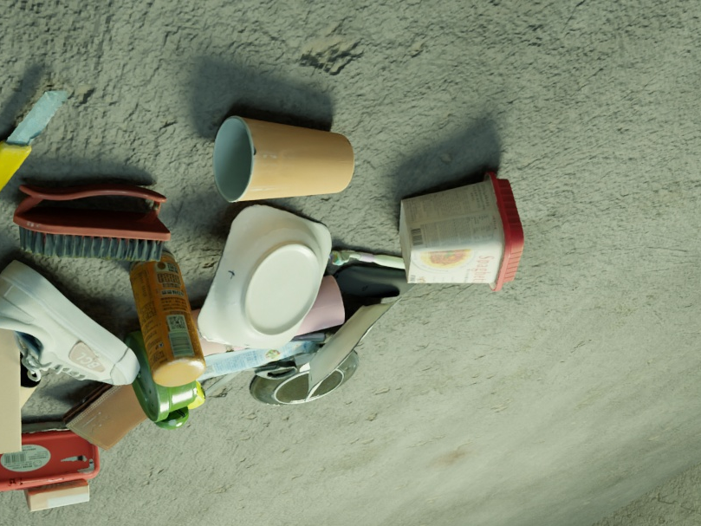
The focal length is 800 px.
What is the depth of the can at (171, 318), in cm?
86.4
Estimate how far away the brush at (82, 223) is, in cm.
76.9
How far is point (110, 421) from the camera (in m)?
1.09
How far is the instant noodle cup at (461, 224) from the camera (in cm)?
93.1
